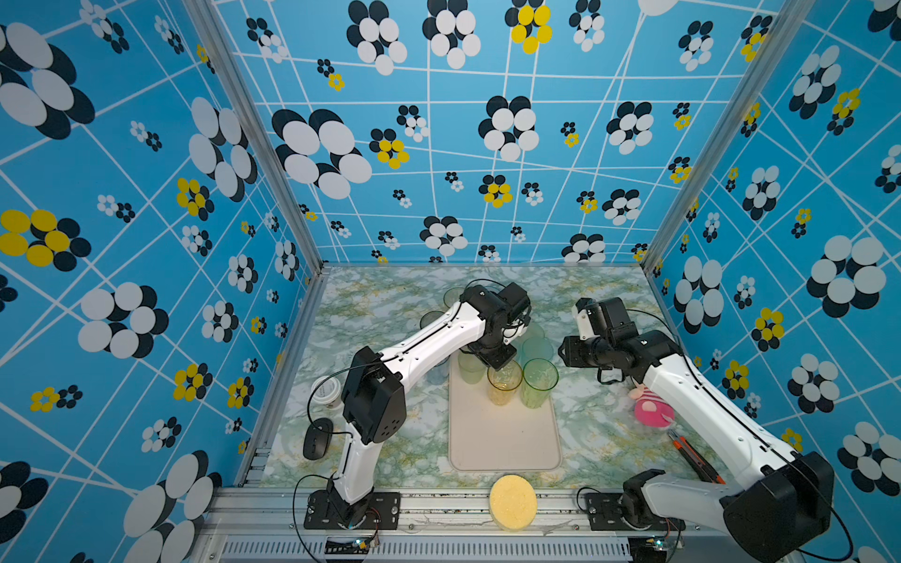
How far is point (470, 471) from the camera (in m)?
0.80
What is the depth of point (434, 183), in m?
1.04
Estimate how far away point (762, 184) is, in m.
0.80
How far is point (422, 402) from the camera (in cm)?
91.5
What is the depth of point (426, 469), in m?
0.81
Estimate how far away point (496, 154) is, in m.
0.96
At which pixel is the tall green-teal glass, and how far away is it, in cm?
(539, 347), 88.3 cm
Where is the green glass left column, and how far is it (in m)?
(537, 372), 0.845 m
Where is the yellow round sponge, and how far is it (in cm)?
(514, 505), 73.2 cm
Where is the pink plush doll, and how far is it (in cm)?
(651, 409), 83.0 cm
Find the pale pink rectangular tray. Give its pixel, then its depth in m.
(488, 436), 0.844 m
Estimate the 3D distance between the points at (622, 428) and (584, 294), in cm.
43.2
